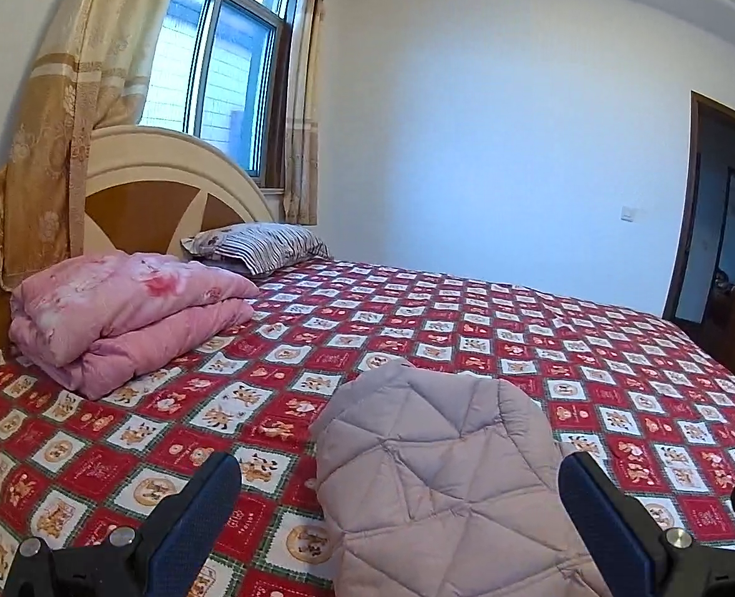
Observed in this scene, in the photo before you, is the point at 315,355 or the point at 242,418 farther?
the point at 315,355

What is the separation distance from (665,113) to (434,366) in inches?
99.11

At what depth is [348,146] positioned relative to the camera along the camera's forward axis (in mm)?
2363

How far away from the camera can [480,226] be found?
2308 millimetres

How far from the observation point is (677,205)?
190.5 cm

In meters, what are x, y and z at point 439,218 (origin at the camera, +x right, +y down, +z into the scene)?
(0.447, -0.505, 2.356)

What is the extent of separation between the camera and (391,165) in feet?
7.682

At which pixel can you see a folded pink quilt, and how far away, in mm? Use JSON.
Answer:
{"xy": [126, 313], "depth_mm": 608}

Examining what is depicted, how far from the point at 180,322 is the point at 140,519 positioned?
1.526ft

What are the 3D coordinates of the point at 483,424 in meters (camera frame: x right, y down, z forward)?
(0.113, 0.122, 0.349)

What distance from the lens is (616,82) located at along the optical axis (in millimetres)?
1828

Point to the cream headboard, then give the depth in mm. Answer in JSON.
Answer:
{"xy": [145, 188], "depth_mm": 1084}

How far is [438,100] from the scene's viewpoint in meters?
2.174

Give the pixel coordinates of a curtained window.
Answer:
(226, 75)

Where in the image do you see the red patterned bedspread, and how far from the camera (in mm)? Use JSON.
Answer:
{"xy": [613, 363], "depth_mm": 821}

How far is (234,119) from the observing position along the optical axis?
1758mm

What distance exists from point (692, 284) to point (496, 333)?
401.0cm

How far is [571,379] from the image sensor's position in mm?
717

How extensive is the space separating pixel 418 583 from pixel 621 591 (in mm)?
209

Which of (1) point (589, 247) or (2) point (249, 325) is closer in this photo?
(2) point (249, 325)

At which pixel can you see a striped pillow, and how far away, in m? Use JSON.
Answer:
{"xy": [257, 244], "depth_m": 1.318}

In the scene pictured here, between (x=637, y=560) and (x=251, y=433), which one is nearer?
(x=637, y=560)
